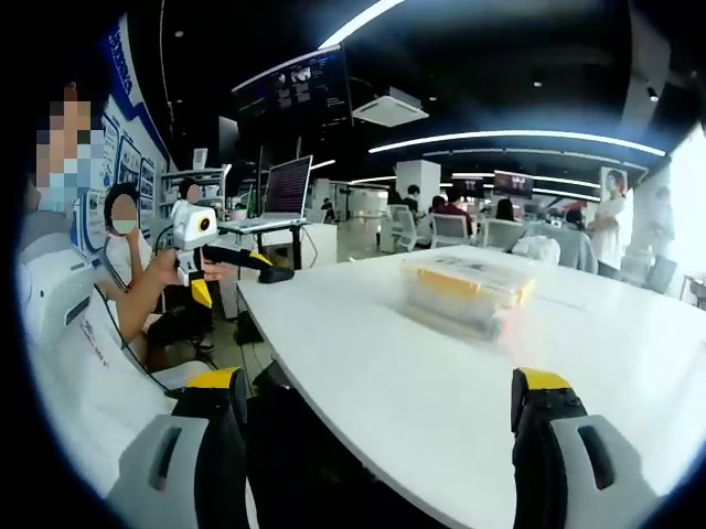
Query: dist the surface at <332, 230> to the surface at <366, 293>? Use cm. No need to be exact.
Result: Approximately 185 centimetres.
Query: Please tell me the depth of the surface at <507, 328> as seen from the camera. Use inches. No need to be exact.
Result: Close to 14 inches.
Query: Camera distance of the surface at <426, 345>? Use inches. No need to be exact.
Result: The depth is 13 inches.
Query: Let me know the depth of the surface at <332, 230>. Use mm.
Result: I'd say 2277 millimetres.
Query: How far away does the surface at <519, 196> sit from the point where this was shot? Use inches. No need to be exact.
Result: I'd say 112 inches.
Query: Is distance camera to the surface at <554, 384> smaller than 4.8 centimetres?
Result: no
